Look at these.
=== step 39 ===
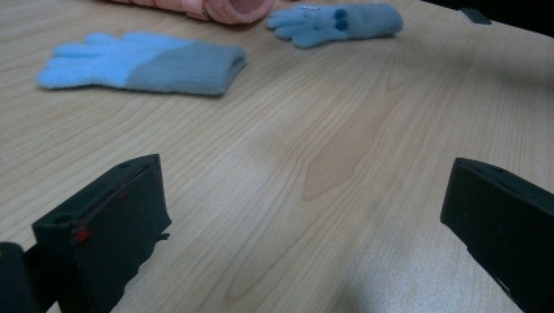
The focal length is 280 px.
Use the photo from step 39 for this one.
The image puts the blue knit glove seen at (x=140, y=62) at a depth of one hundred ninety-seven millimetres.
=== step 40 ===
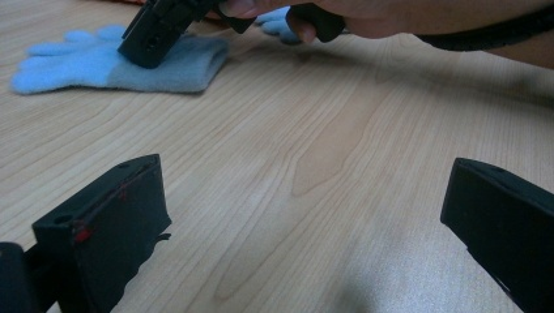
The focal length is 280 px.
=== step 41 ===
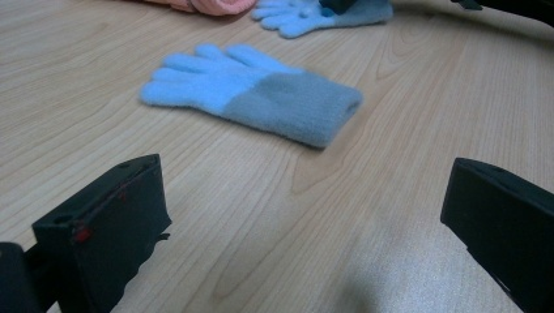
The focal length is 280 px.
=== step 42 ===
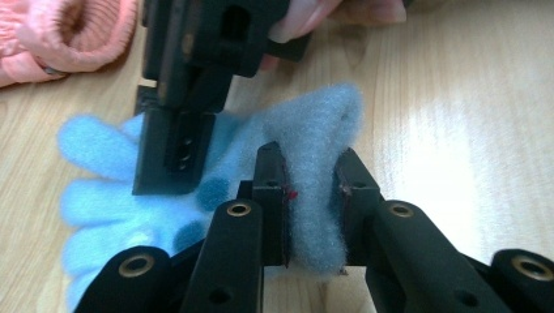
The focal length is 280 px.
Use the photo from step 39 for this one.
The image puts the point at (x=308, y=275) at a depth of one hundred nineteen millimetres.
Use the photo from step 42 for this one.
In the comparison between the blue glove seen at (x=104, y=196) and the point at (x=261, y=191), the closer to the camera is the point at (x=261, y=191).
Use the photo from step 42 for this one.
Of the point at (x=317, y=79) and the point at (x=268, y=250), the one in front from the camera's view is the point at (x=268, y=250).
